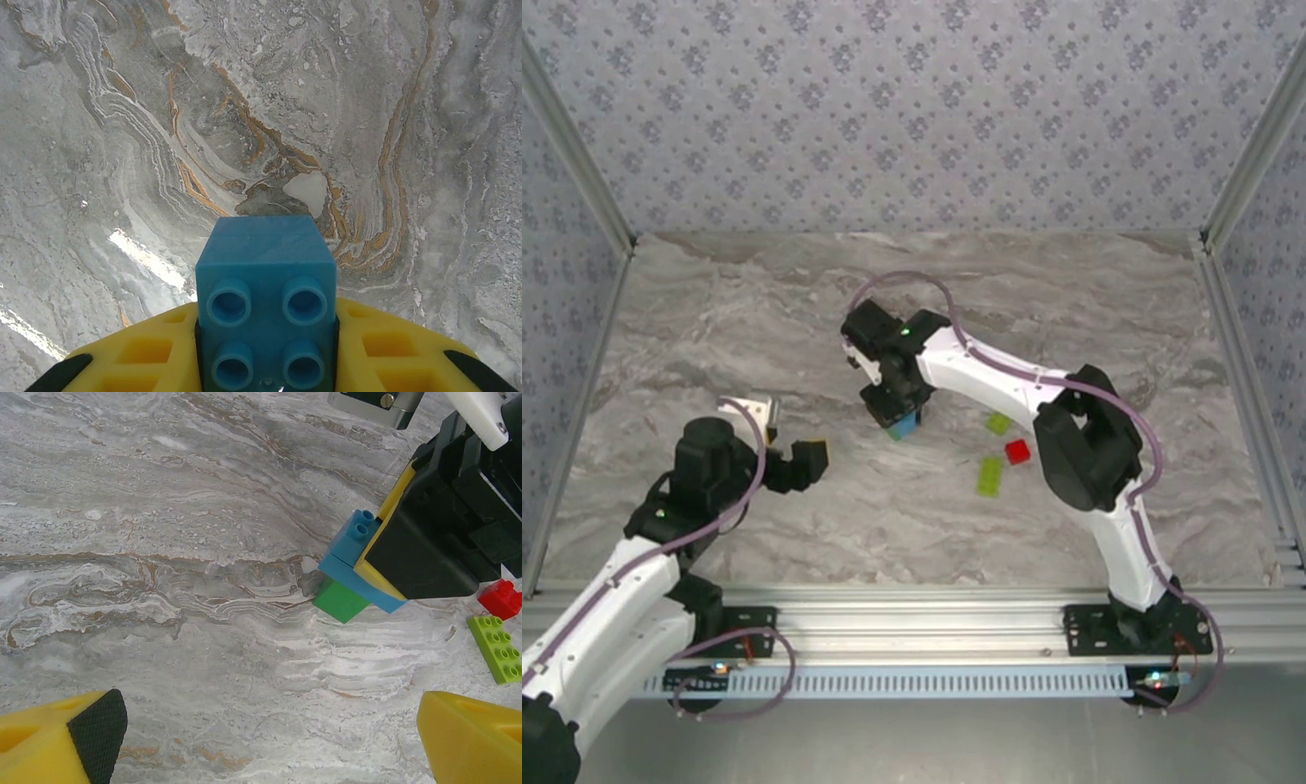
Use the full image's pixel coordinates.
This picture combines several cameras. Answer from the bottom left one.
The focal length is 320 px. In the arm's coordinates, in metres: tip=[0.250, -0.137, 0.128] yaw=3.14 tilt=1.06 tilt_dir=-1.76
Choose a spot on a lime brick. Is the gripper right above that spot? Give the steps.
Lime brick: at (497, 646)
Spot straight below the gripper: (206, 754)
Error right in the picture ≈ 0.261 m
Error up in the picture ≈ 0.097 m
Picture right, in the arm's axes = (cos(yaw), sin(yaw)) = (cos(3.14), sin(3.14)) = (-1.000, 0.002)
Picture up, in the arm's axes = (-sin(yaw), cos(yaw)) = (-0.002, -1.000)
Move = error right · picture right + error up · picture up = 0.261 · (-1.000, 0.002) + 0.097 · (-0.002, -1.000) = (-0.261, -0.096) m
Target = tip + move = (0.250, -0.137) + (-0.261, -0.096) = (-0.011, -0.233) m
Distance to move = √((-0.261)² + (-0.096)²) = 0.278 m
Lined up (within 0.02 m)? 0.278 ≥ 0.02, so no
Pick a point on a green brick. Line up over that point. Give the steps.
Green brick: at (341, 599)
Spot straight below the gripper: (206, 754)
Error right in the picture ≈ 0.089 m
Error up in the picture ≈ 0.107 m
Picture right, in the arm's axes = (cos(yaw), sin(yaw)) = (cos(3.14), sin(3.14)) = (-1.000, 0.002)
Picture up, in the arm's axes = (-sin(yaw), cos(yaw)) = (-0.002, -1.000)
Move = error right · picture right + error up · picture up = 0.089 · (-1.000, 0.002) + 0.107 · (-0.002, -1.000) = (-0.089, -0.107) m
Target = tip + move = (0.250, -0.137) + (-0.089, -0.107) = (0.161, -0.244) m
Distance to move = √((-0.089)² + (-0.107)²) = 0.139 m
Lined up already (within 0.02 m)? 0.139 ≥ 0.02, so no
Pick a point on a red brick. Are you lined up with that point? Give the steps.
Red brick: at (500, 598)
Spot straight below the gripper: (206, 754)
Error right in the picture ≈ 0.280 m
Error up in the picture ≈ 0.147 m
Picture right, in the arm's axes = (cos(yaw), sin(yaw)) = (cos(3.14), sin(3.14)) = (-1.000, 0.002)
Picture up, in the arm's axes = (-sin(yaw), cos(yaw)) = (-0.002, -1.000)
Move = error right · picture right + error up · picture up = 0.280 · (-1.000, 0.002) + 0.147 · (-0.002, -1.000) = (-0.280, -0.146) m
Target = tip + move = (0.250, -0.137) + (-0.280, -0.146) = (-0.030, -0.283) m
Distance to move = √((-0.280)² + (-0.146)²) = 0.316 m
Lined up (within 0.02 m)? 0.316 ≥ 0.02, so no
